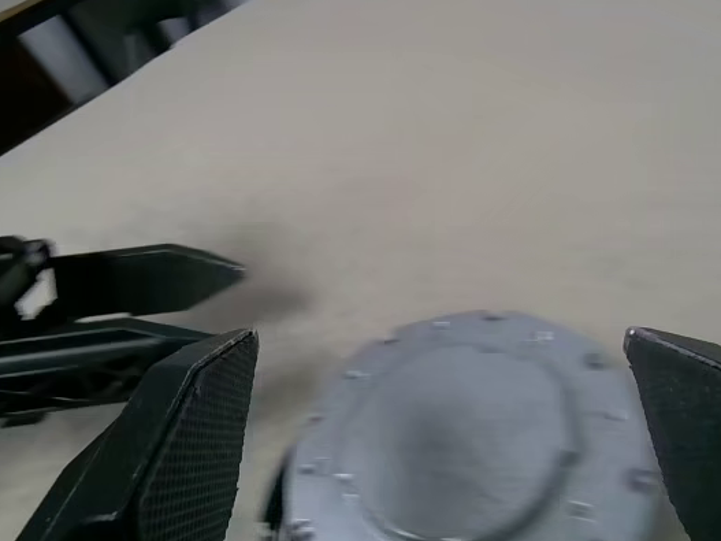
Which has the larger distance to the camera, point (718, 471) or point (520, 400)? Use a full sentence. Answer: Of point (718, 471) and point (520, 400), the one farther from the camera is point (520, 400).
camera to point (508, 455) distance pls
Measure in mm. Use a full sentence. Answer: The range from the camera to point (508, 455) is 114 millimetres.
Quick one: depth of point (420, 377) (mm)? Use a full sentence. Answer: The photo places point (420, 377) at a depth of 136 millimetres.
For this image, is point (680, 341) less than 50 millimetres away from the camera? Answer: No.
Tell me the distance from the camera to point (227, 406). Measure in mm. Use a full sentence. Answer: In camera coordinates, point (227, 406) has a depth of 85 millimetres.
Tell me the distance from the camera to point (168, 467). Measure in mm. Use a full sentence. Answer: In this image, the depth of point (168, 467) is roughly 63 millimetres.
What is the direct line distance between point (508, 455) and point (520, 400) (mm)? Tell me briefly. Answer: Straight-line distance, point (508, 455) to point (520, 400): 13 millimetres.
What's the spatial distance between point (168, 467) and point (680, 341) (mm)? Use a full sentence. Answer: Going straight from point (168, 467) to point (680, 341) covers 78 millimetres.
